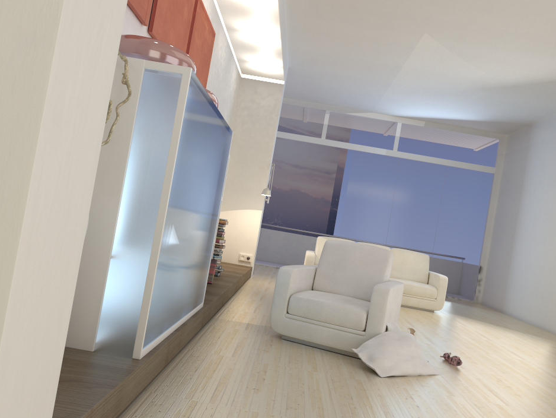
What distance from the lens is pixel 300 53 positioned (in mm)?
8193

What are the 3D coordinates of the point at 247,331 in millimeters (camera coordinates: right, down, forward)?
(-249, 997, 4301)

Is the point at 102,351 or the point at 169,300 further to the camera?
the point at 169,300

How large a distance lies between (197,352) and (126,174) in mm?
1404

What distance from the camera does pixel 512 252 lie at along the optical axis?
9740 millimetres

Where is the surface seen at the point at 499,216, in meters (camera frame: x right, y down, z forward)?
(4.53, 0.15, 10.64)

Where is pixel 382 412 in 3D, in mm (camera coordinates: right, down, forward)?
(556, 1087, 2787)

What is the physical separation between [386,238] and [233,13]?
634 centimetres

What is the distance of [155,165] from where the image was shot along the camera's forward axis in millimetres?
2502

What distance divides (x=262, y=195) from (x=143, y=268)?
20.0 feet

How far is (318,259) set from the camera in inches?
333

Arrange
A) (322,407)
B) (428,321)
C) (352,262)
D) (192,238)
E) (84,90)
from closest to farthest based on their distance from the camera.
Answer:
(84,90), (322,407), (192,238), (352,262), (428,321)

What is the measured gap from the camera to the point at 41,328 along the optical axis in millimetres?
1330

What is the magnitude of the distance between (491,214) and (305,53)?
5.52 meters

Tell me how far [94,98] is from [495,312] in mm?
9482

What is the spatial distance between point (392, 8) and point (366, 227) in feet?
18.8

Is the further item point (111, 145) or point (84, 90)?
point (111, 145)

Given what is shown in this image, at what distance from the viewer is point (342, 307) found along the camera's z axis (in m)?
4.03

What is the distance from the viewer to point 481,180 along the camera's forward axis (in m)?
11.0

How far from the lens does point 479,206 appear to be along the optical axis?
11.0 m

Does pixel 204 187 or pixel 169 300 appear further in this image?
pixel 204 187

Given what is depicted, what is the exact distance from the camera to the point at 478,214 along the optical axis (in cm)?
1099

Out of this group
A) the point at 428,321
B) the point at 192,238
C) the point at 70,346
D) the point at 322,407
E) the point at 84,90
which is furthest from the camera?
the point at 428,321
